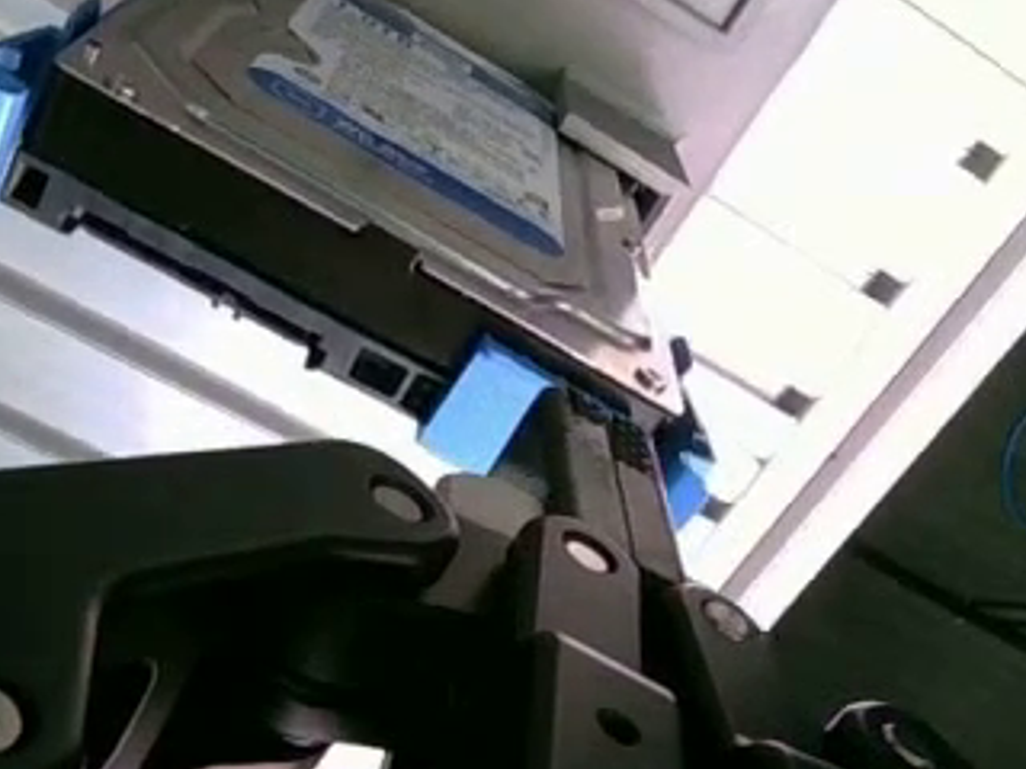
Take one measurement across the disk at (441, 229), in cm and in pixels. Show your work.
Real size: about 9.8 cm
Edges: (82, 39), (668, 350)
Apparent size = sqrt((668 - 82)^2 + (350 - 39)^2) = 663 px
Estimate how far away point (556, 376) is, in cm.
18.5
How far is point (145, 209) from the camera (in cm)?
17.5
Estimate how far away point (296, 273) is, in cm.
18.0
